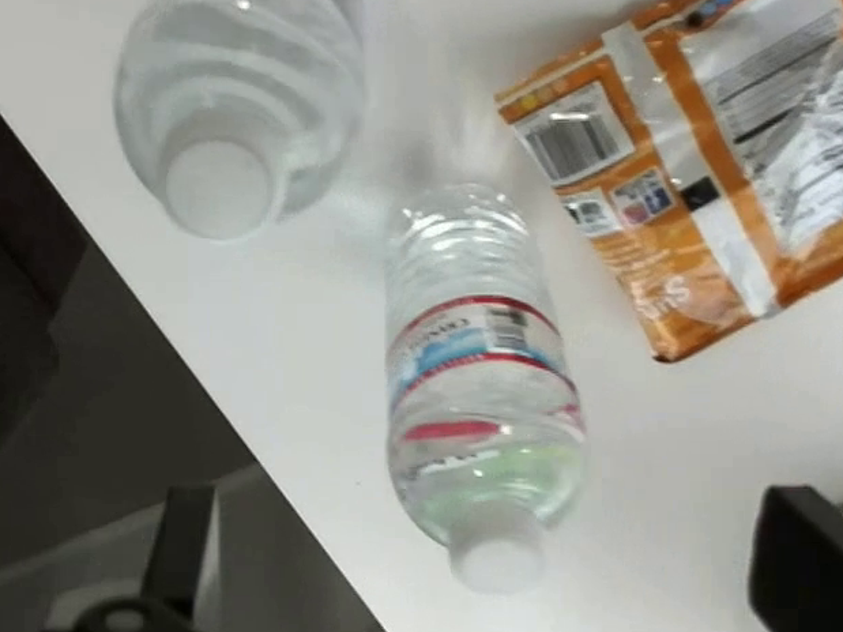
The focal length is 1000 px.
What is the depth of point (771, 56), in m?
0.36
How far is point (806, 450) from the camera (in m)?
0.51
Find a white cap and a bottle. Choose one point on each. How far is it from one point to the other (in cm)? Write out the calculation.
White cap: pixel (499, 533), depth ≈ 27.5 cm
Bottle: pixel (239, 79), depth ≈ 21.1 cm
Gap in the image plane ≈ 12.4 cm
Depth gap = 27.5 − 21.1 = 6.4 cm
Distance = √(gap in the image plane² + depth gap²) = √(12.4² + 6.4²) = 14.0 cm
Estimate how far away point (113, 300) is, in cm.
132.1
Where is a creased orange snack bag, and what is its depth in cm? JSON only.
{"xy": [736, 145], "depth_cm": 37.3}
